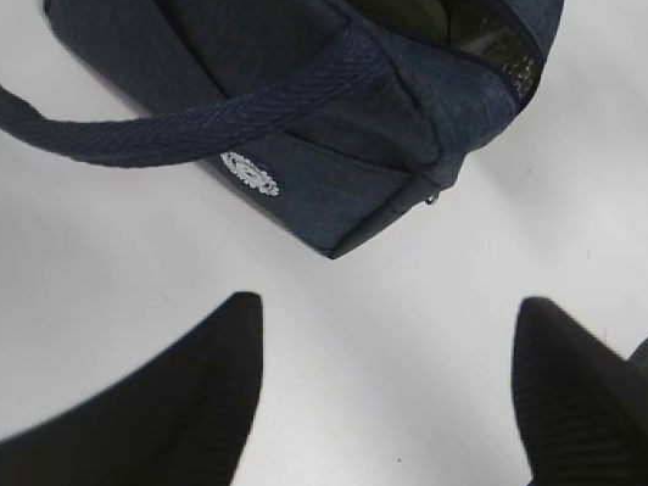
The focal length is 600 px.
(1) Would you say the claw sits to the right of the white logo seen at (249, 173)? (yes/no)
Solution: yes
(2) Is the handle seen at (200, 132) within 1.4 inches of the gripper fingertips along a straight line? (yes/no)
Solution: no
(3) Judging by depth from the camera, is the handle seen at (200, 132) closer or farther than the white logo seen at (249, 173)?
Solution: closer
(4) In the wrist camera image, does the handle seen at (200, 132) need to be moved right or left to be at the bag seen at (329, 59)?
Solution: right
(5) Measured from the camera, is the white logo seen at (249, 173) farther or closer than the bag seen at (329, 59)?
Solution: farther
